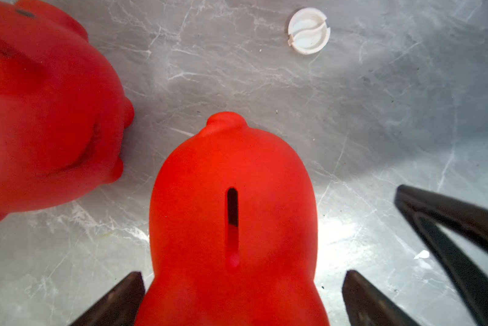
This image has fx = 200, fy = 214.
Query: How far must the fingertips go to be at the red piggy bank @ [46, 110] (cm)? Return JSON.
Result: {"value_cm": 12.7}
